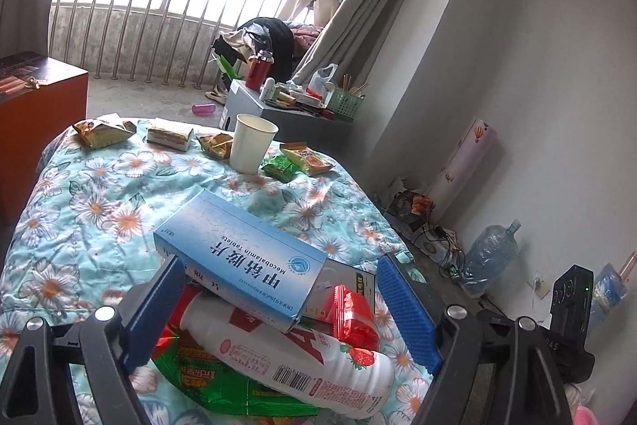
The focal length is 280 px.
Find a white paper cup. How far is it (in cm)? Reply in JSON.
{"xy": [254, 134], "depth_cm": 41.9}
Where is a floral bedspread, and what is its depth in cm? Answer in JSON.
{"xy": [82, 243], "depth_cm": 23.3}
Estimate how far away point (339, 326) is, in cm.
23.0
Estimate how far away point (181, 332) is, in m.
0.206
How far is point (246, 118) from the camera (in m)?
0.466
